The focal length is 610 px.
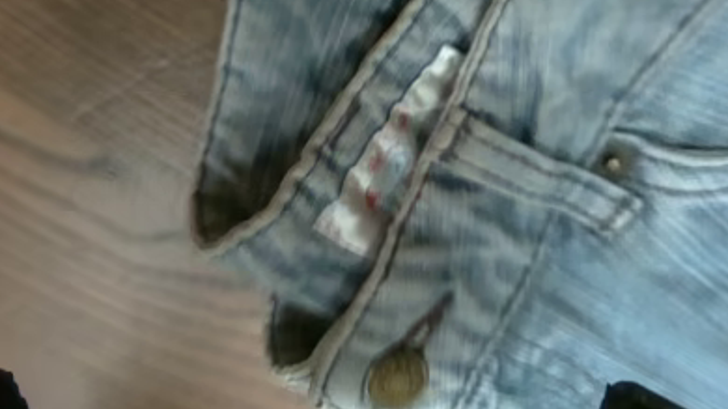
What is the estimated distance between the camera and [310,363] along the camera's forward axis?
19.9cm

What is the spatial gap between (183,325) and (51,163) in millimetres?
66

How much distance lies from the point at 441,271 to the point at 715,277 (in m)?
0.077

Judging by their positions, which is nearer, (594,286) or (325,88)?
(325,88)

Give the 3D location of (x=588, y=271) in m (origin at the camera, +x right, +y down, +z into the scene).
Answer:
(0.064, 0.019, 0.181)

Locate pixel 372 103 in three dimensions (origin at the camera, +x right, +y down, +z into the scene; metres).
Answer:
(0.002, -0.027, 0.160)

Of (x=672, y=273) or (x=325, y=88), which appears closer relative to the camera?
(x=325, y=88)

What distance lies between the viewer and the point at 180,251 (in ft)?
0.598

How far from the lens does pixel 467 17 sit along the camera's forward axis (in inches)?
5.89

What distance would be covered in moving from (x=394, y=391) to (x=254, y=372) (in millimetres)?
47

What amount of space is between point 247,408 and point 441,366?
0.069 meters

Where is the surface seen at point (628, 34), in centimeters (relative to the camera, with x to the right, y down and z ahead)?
(6.3, -4.1, 15.1)

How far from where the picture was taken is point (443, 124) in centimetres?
16.2

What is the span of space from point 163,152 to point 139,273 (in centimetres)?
4.4

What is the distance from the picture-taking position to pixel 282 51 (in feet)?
0.505

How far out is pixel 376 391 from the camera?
0.661 ft

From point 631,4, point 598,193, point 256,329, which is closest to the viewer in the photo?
point 631,4

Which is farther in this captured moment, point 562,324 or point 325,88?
point 562,324

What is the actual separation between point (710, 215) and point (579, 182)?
0.037 m

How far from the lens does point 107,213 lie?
177mm

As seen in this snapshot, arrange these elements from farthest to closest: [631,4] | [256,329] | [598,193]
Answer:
[256,329] → [598,193] → [631,4]

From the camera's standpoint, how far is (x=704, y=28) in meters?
0.150

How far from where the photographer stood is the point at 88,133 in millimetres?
165
